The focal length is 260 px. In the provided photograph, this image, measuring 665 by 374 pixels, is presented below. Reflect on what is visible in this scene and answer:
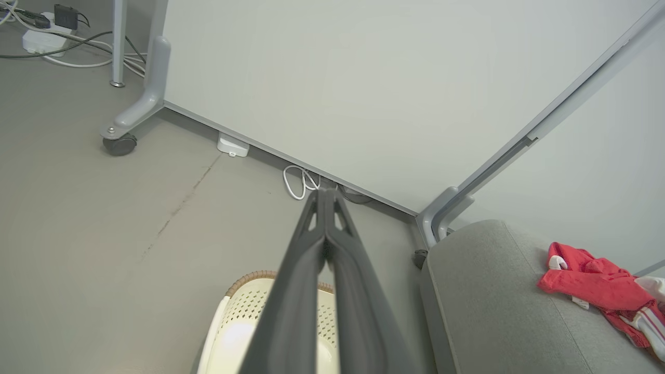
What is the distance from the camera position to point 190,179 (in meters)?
0.640

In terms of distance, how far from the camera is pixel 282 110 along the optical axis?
2.295 ft

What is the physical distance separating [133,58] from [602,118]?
1.498m

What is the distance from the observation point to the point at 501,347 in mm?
432

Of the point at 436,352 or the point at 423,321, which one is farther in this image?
the point at 423,321

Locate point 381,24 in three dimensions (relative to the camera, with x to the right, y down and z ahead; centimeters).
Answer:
(10.9, -35.0, 56.3)

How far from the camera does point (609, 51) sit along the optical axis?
575 millimetres

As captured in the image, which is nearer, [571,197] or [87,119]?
[87,119]

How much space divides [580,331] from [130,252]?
787 millimetres

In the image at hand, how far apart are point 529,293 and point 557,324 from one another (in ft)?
0.201

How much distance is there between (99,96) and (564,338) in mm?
1172

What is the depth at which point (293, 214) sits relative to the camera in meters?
0.732

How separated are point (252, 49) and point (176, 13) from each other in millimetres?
182

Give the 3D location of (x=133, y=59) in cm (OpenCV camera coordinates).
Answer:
(-70.8, -42.6, 86.8)

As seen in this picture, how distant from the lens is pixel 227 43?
596 millimetres

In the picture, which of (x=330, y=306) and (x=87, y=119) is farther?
(x=87, y=119)

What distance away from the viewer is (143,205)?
53.3cm

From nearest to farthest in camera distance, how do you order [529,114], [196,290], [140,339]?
[140,339]
[196,290]
[529,114]

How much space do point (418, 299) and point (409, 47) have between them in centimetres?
68.4

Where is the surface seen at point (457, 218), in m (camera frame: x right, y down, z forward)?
(0.471, 0.149, 0.950)

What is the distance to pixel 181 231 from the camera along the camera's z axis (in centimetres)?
53.8

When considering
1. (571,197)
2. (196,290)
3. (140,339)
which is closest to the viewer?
(140,339)

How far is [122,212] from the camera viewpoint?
0.503m
